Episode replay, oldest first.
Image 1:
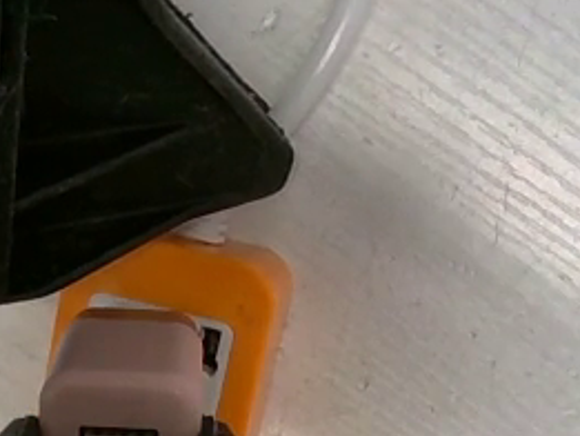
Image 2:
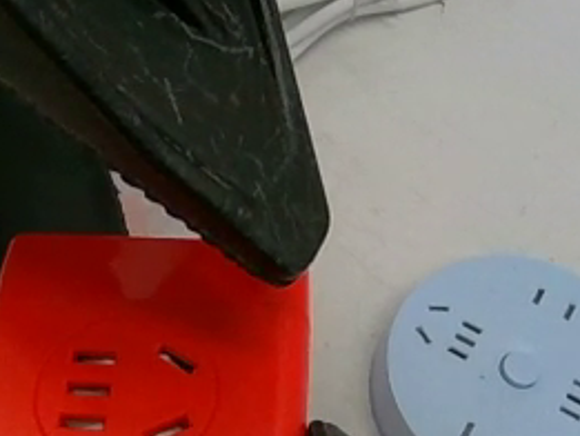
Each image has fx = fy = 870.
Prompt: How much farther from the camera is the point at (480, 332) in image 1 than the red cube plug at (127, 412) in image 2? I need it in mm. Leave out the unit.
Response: 79

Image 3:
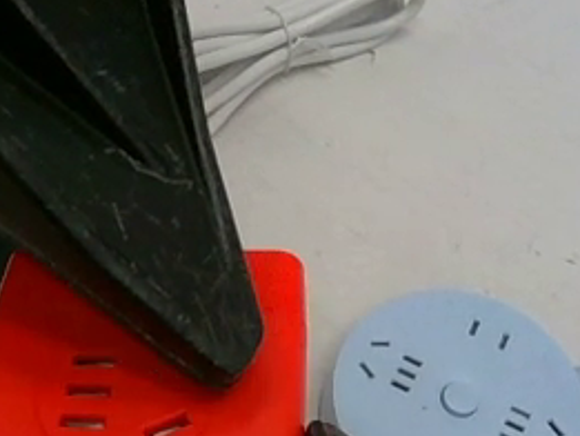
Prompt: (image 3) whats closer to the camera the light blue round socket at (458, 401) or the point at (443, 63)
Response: light blue round socket at (458, 401)

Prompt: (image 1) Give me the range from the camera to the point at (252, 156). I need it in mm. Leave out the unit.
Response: 190

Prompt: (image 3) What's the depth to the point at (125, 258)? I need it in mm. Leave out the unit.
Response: 132

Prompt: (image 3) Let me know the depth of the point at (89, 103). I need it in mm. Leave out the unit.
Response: 139

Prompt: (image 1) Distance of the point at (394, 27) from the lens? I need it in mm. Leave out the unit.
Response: 213

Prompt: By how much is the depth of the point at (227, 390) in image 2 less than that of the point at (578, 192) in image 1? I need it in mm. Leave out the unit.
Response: 73

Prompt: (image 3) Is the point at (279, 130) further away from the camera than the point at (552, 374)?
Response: yes

